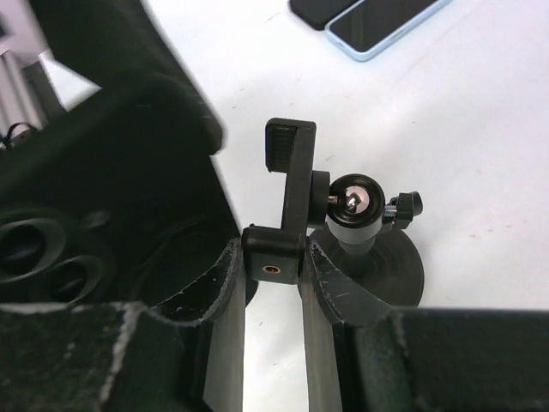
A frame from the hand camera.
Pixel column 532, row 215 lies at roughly 296 millimeters from the camera.
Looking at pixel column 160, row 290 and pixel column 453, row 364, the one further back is pixel column 160, row 290.
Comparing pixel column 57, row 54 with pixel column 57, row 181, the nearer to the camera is pixel column 57, row 181.
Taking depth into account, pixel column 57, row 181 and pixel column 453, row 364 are 87 millimeters apart.
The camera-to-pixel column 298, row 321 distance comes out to 308 millimeters.
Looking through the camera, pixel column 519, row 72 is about 350 millimeters away.
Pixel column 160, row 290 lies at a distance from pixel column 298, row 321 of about 209 millimeters.
